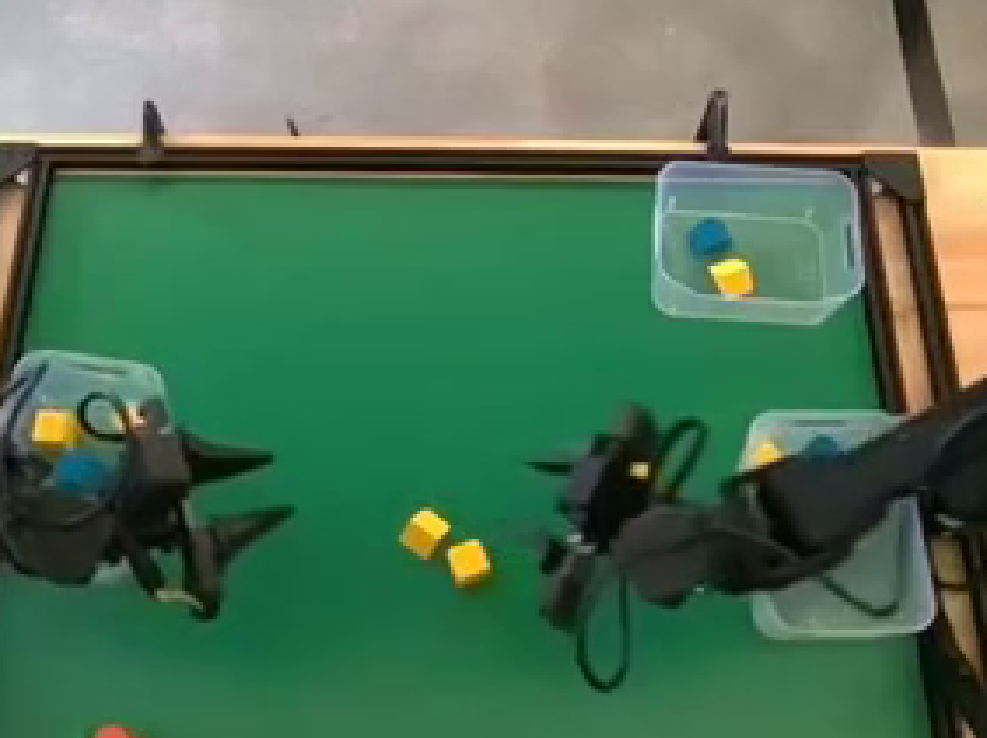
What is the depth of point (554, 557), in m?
0.85
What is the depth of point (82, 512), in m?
0.76
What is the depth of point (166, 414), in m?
0.90
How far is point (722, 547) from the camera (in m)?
0.72
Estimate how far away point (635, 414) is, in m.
0.87
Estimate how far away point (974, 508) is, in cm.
89.5
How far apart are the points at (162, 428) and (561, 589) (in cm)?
33.6
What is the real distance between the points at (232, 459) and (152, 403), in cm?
7.9
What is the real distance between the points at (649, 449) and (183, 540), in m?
0.37
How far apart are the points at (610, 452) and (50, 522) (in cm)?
41.6
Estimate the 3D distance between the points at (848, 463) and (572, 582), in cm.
21.4
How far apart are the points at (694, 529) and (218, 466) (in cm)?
39.0
